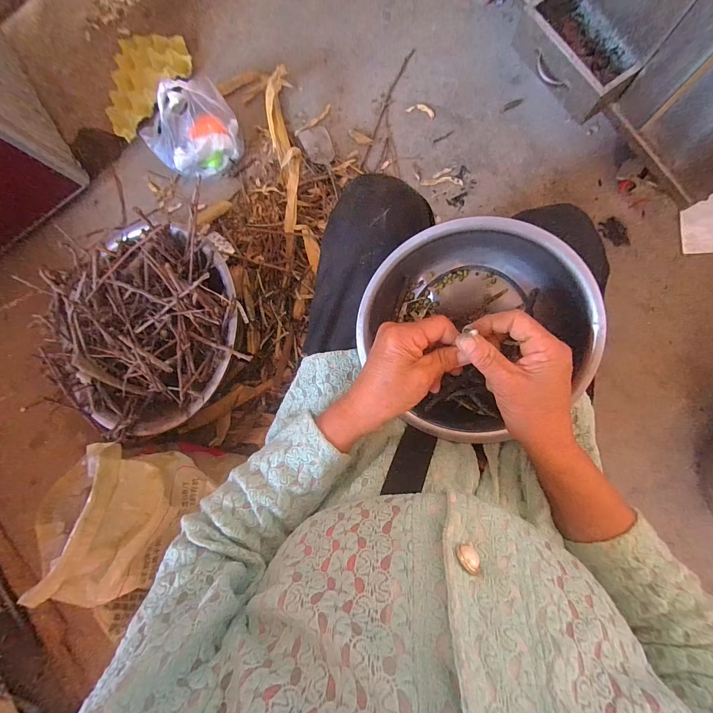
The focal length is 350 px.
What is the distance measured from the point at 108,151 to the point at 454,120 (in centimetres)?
77.4

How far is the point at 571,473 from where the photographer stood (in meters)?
0.26

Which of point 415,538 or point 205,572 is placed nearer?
point 415,538

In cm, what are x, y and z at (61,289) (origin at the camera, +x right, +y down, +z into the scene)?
(-52.1, -11.8, 61.1)

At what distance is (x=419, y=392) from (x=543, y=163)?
712 millimetres

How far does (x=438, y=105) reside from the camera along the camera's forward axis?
29.90 inches

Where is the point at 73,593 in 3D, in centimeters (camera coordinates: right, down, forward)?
(-40.2, 33.7, 49.2)

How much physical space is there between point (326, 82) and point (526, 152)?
0.47 meters

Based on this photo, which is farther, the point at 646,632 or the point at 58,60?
the point at 58,60

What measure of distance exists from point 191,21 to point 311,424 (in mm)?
1047

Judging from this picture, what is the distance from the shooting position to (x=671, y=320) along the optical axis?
0.69m

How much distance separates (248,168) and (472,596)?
87.5 cm

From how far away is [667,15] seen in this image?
473 millimetres

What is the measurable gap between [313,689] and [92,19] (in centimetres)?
130.9

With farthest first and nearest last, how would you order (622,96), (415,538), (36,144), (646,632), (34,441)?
1. (34,441)
2. (36,144)
3. (622,96)
4. (646,632)
5. (415,538)

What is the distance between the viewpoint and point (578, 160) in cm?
71.9

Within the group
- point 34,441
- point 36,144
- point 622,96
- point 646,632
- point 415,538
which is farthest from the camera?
point 34,441

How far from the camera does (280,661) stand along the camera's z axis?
0.617 feet

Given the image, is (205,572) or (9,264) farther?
(9,264)

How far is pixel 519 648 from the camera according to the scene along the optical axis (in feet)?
0.57

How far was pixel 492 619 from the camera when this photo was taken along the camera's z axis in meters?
0.18

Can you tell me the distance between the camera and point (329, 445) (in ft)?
0.97

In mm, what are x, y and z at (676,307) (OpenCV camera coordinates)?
(641, -99, 693)
